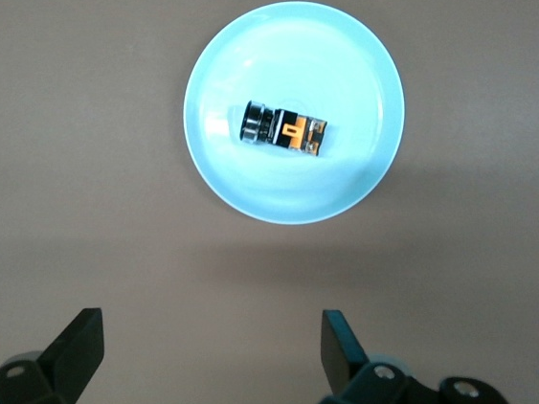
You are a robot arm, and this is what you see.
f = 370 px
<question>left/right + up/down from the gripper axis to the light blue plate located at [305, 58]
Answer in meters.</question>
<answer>You'd move 0.071 m right and 0.162 m up.</answer>
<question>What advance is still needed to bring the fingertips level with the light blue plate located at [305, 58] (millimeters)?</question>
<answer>172 mm more.</answer>
